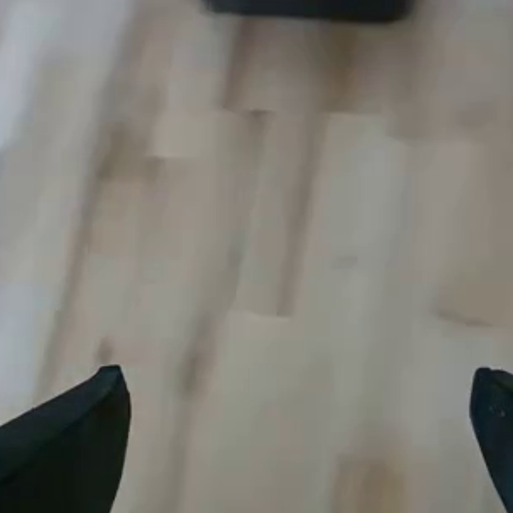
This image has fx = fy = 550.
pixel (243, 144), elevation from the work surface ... 0.0 inches
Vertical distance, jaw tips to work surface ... 9.5 inches
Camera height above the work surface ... 13.8 inches
